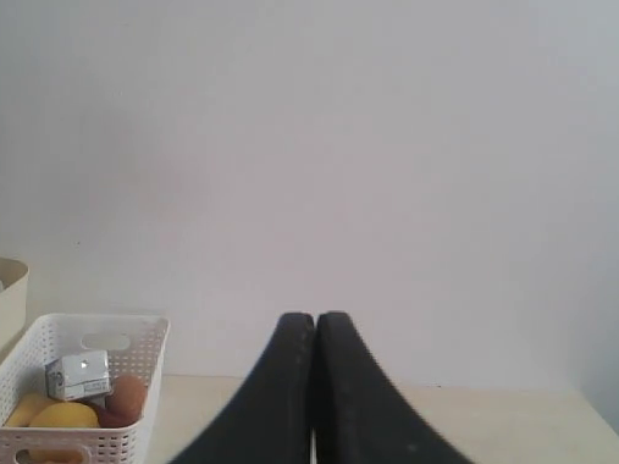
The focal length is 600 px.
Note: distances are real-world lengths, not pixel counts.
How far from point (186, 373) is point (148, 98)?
344 millimetres

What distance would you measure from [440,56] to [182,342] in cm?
45.5

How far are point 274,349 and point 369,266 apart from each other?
630mm

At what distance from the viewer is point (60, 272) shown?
0.723 metres

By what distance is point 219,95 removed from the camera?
650 mm

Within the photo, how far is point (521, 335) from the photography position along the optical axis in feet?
2.496

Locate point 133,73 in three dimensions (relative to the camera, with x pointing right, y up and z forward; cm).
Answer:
(-18.9, 17.0, 64.0)

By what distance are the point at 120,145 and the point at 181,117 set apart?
0.250ft

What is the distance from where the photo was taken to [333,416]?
0.085m

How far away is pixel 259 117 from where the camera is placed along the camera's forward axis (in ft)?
2.162

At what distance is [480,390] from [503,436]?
0.093m

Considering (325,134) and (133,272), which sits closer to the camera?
(325,134)

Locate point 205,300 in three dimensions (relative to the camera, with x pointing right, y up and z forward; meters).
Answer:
(-0.125, -0.083, 0.736)

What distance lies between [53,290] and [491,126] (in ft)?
1.790

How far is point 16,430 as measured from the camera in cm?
50.2

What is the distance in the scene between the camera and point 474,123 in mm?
667

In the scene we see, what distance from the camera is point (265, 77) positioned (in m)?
0.644

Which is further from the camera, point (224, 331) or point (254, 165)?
point (224, 331)

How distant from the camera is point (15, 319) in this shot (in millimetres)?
651

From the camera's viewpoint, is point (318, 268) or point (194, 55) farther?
point (318, 268)

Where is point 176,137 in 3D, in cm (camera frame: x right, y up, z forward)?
(-14.8, 10.5, 66.5)
